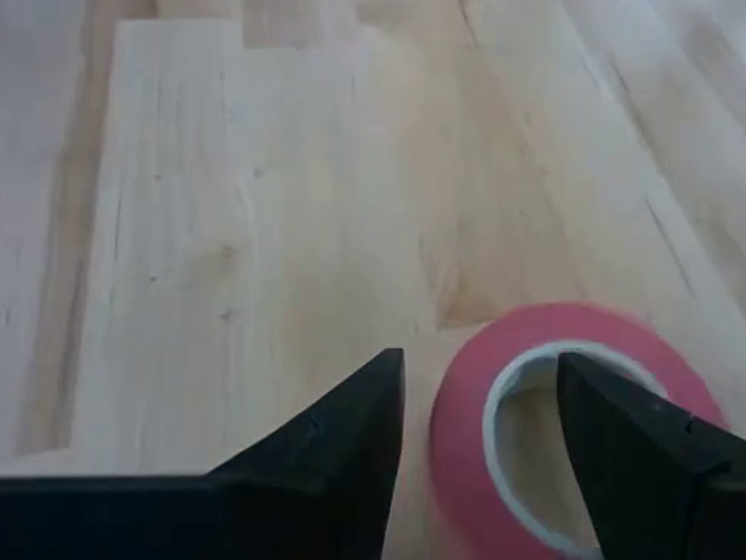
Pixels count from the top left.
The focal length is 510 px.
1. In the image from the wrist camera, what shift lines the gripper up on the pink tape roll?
0.014 m to the right, 0.006 m up
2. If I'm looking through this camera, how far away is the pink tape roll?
0.114 m
